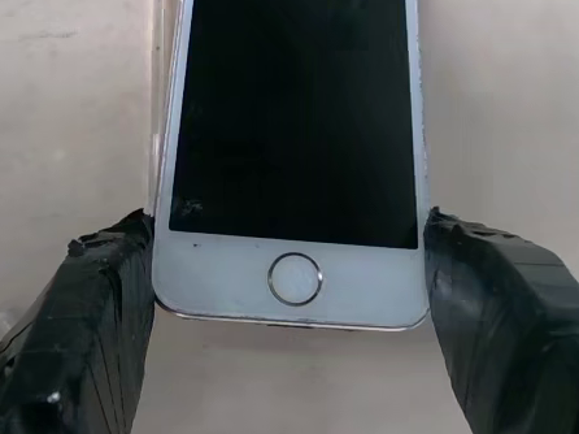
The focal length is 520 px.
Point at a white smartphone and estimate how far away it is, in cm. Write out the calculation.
Pixel: (291, 215)
Edge pixels: (169, 104), (422, 107)
Span in the image = sqrt((422 - 169)^2 + (107 - 104)^2) = 253 px
Real span: about 5.3 cm
Depth = focal length * real span / span in the image = 520 * 5.3 / 253 = 10.9 cm
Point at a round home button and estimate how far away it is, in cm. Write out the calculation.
Pixel: (294, 277)
Edge pixels: (268, 280), (322, 280)
Span in the image = 322 - 268 = 54 px
Real span: about 1.0 cm
Depth = focal length * real span / span in the image = 520 * 1.0 / 54 = 9.6 cm
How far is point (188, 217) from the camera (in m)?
0.099
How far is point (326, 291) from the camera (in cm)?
9.6
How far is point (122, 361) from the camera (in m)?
0.074
